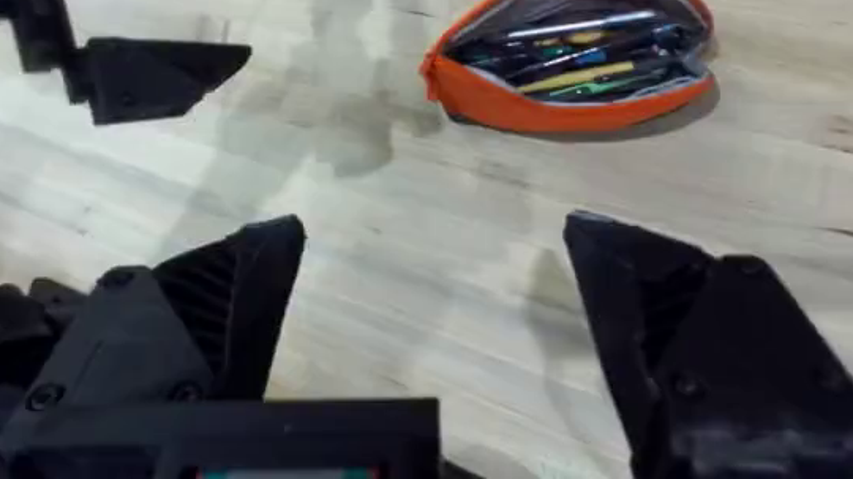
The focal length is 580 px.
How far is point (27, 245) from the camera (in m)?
0.673
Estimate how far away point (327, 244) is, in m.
0.557
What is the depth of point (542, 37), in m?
0.472
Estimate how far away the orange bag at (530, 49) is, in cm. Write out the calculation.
Real span ≈ 20.6 cm
Endpoints: (432, 49), (703, 49)
Span in pixels = 703 − 432 = 271 px
Distance from the camera = focal length × real span ÷ span in pixels = 580 × 20.6 ÷ 271 = 44.1 cm
